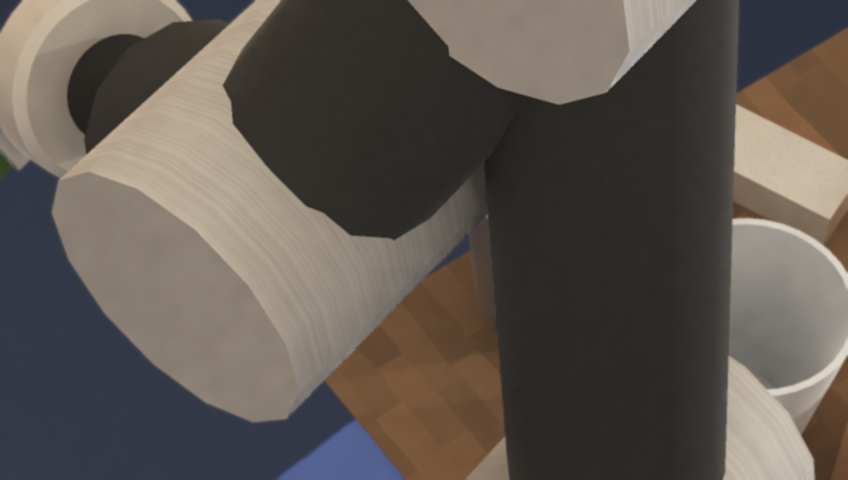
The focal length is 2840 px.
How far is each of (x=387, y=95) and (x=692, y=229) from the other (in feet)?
0.382

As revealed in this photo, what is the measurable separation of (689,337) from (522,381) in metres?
0.064

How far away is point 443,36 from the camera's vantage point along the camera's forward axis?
0.817 m

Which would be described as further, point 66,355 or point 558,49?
point 66,355

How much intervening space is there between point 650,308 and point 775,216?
39.8 centimetres

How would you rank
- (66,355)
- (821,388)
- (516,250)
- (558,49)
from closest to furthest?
(558,49)
(516,250)
(821,388)
(66,355)

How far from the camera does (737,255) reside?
120.1 centimetres

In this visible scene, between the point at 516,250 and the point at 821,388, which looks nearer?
the point at 516,250

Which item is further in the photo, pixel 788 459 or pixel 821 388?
pixel 821 388

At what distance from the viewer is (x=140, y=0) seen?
1.034 metres

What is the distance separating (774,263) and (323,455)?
21.1 cm

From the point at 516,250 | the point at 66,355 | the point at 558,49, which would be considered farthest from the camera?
the point at 66,355

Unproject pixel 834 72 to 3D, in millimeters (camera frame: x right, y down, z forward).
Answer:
(196, -80, 1355)

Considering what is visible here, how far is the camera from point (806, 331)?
121.2 cm

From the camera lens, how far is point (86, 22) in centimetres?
102.5

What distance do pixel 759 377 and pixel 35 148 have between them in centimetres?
37.6

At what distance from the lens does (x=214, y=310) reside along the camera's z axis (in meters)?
0.896

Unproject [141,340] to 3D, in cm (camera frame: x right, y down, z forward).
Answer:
(-9.5, 3.4, 95.2)

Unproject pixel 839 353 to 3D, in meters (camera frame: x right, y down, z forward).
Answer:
(0.169, 0.046, 1.152)

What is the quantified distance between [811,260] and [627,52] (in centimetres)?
44.3

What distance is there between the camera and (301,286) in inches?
34.65

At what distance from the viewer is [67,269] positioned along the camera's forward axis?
6.879ft

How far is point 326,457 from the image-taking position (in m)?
1.230
